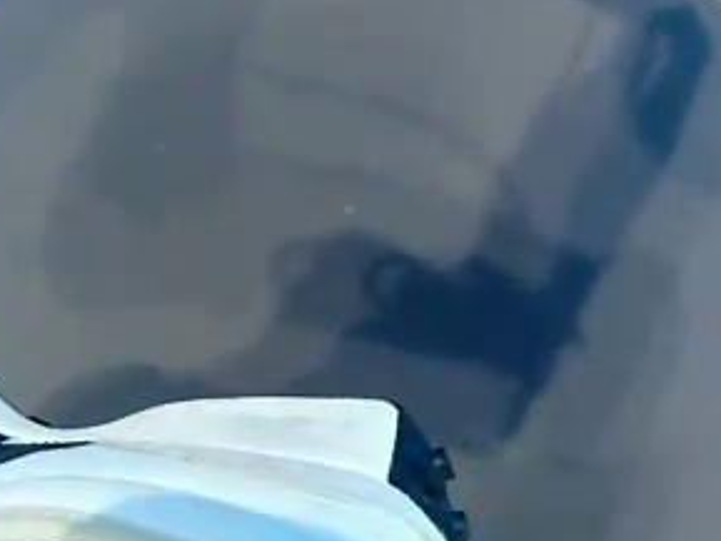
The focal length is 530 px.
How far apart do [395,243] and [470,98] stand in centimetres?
13.5

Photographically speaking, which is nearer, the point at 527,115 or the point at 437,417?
the point at 437,417

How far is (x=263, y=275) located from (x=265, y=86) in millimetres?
155

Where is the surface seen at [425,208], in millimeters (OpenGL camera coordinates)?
(46, 46, -386)

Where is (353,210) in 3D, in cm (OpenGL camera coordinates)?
(-0.6, 4.4, -38.6)

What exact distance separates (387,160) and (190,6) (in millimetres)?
245

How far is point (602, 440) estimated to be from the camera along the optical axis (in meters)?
0.353

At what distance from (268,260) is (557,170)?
231 millimetres

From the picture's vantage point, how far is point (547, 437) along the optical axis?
354 millimetres

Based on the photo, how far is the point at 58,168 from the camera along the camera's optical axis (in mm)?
397

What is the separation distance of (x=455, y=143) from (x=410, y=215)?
6.9 centimetres

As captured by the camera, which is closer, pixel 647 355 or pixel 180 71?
pixel 647 355

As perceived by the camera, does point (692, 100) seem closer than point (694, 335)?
No

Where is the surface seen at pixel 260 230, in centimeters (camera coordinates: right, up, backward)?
(-7.4, 3.0, -38.4)

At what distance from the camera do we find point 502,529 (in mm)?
342

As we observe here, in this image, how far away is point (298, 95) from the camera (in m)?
0.404

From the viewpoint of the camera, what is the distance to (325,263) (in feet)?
1.243

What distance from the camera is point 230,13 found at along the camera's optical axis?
421mm

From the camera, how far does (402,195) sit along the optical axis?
1.273 feet

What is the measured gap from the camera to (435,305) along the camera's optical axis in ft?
1.225

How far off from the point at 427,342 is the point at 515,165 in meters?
0.154
